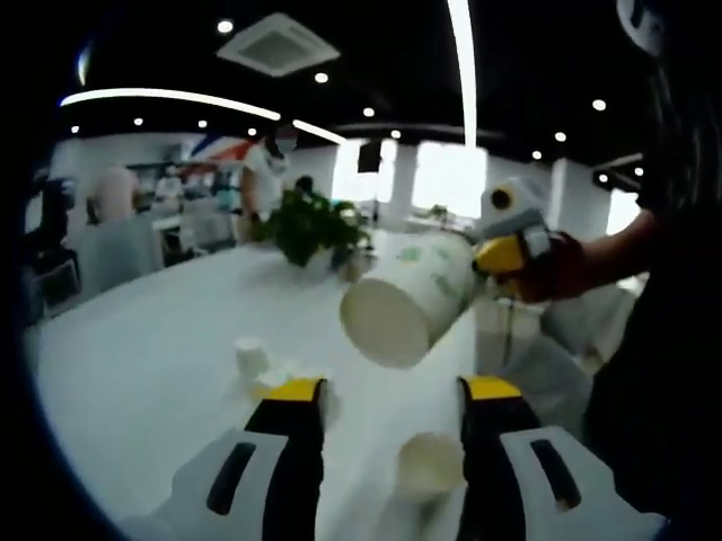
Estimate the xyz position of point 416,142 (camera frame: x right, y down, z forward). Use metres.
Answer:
(0.720, -3.119, 4.914)

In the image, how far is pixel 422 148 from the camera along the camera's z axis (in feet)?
16.133

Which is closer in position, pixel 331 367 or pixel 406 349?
pixel 406 349

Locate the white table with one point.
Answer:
[158, 372]

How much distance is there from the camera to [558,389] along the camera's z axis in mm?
230

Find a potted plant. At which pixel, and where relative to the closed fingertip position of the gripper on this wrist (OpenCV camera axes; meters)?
(316, 225), offset (-0.219, -0.214, 0.610)

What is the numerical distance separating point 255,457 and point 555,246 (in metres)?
0.298

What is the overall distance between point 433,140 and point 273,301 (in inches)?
214.66

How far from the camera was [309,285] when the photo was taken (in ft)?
2.561

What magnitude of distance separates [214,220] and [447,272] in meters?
2.775

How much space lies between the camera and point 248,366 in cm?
31.2

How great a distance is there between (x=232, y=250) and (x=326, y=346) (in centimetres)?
96.1

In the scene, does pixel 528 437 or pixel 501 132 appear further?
pixel 501 132

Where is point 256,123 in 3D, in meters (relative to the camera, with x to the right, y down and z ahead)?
(-2.955, -3.520, 4.068)

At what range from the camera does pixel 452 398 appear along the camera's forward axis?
1.217 feet

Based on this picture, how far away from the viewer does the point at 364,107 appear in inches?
148.71

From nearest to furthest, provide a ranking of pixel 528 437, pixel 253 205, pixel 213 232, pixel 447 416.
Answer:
pixel 528 437
pixel 447 416
pixel 253 205
pixel 213 232

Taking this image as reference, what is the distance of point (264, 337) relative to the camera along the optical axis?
474mm

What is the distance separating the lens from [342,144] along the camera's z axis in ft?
17.270
